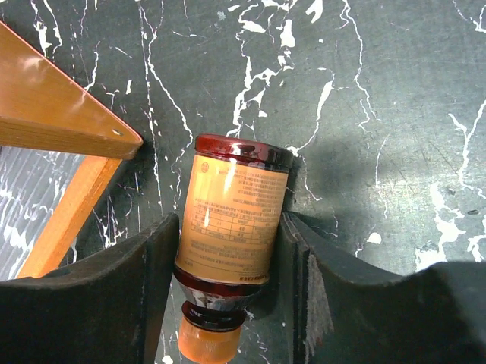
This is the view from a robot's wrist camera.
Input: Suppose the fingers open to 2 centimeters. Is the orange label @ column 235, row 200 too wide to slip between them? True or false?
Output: True.
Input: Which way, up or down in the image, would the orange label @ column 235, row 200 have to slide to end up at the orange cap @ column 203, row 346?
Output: down
